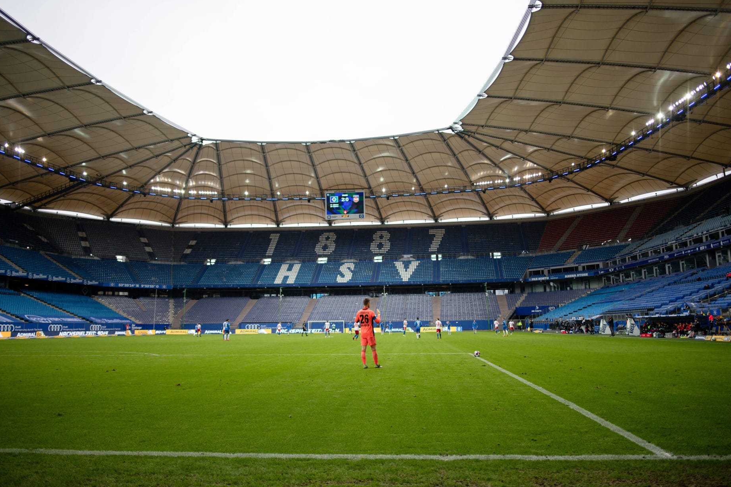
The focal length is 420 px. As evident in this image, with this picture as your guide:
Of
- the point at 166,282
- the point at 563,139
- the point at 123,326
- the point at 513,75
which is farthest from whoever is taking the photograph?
the point at 166,282

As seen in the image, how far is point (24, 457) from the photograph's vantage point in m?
4.25

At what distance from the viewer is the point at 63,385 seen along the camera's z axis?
9.05 metres

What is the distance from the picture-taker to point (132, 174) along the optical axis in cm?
4844

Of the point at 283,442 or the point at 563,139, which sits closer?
the point at 283,442

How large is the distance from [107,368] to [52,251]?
56.2 m

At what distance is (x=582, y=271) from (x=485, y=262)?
13459 millimetres

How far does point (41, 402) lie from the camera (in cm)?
712

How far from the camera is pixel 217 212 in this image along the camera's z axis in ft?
217

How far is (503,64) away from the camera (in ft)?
89.2

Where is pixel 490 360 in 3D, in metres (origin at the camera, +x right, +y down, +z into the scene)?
(4.17, 3.91, 14.05)

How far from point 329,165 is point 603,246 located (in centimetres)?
3867

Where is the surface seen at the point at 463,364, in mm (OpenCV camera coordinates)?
(2986, 3680, 12790)

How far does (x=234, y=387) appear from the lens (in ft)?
28.7

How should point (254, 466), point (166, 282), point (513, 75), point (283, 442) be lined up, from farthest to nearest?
point (166, 282) > point (513, 75) > point (283, 442) > point (254, 466)

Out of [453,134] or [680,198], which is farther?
[680,198]

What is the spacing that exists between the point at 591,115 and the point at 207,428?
117ft

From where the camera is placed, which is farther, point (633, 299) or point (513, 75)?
point (633, 299)

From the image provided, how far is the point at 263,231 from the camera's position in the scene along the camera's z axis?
73320 millimetres

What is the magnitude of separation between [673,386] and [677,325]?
25805 mm

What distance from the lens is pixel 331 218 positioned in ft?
129

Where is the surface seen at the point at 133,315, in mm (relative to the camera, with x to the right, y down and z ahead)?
(-31986, 9918, 58113)

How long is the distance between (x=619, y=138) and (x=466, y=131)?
42.0ft
